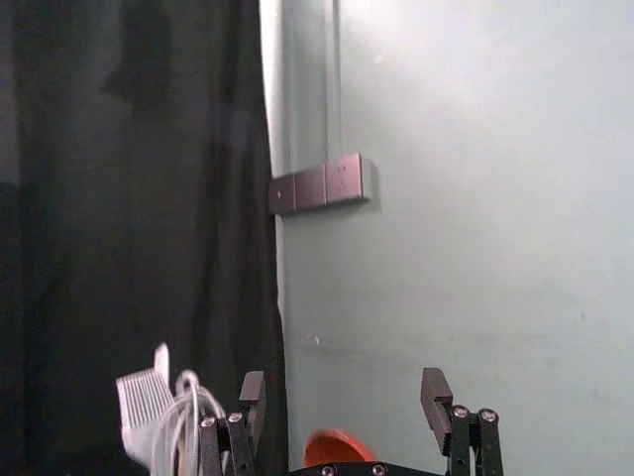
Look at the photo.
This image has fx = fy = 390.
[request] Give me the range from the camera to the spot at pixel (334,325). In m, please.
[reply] ~0.84 m
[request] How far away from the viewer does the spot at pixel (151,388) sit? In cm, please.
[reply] ~26 cm
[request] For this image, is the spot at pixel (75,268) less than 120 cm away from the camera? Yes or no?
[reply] Yes
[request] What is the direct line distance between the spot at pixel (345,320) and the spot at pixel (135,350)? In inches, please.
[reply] ~17 in
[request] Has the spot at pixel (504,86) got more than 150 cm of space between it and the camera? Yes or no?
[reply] No
